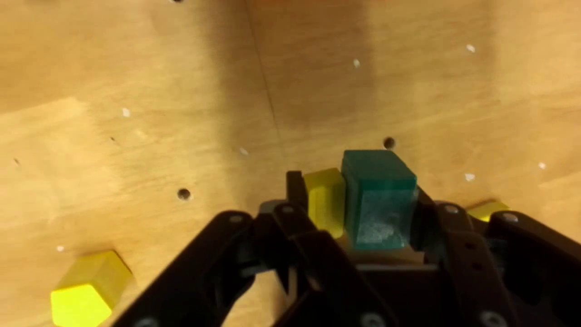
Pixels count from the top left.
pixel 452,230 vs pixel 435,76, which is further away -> Pixel 435,76.
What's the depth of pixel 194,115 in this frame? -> 23.3 cm.
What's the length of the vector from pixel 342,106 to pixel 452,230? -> 15.2 cm.
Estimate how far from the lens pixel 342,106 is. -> 24.2 cm.
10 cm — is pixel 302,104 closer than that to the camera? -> No.
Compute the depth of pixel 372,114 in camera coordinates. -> 24.6 cm.
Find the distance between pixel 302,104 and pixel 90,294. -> 19.3 cm.
